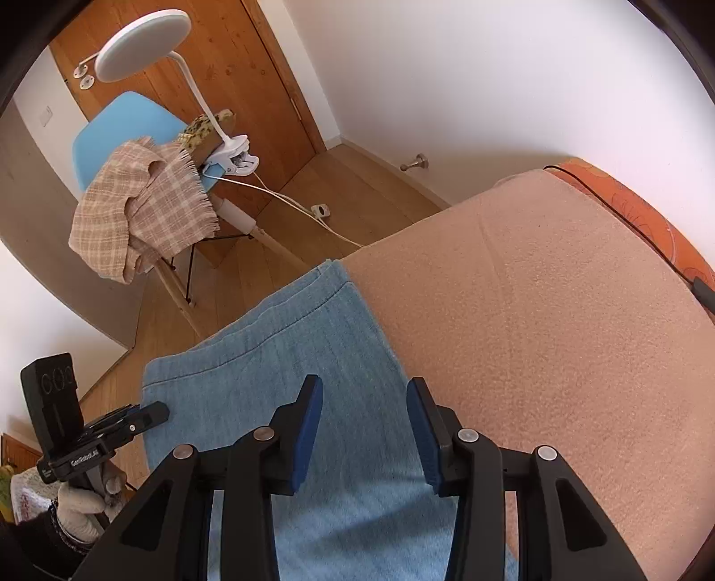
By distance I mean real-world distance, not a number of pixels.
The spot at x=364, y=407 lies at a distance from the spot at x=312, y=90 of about 53.0 in.
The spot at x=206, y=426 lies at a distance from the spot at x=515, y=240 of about 11.7 in.
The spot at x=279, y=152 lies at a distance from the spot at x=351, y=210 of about 20.2 in.
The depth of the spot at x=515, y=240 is 8.1 in.
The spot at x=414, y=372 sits 6.9 in from the camera.
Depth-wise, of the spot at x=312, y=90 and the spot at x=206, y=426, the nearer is the spot at x=206, y=426.
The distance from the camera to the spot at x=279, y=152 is 41.0 in.
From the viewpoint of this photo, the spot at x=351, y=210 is 34.6 in away.
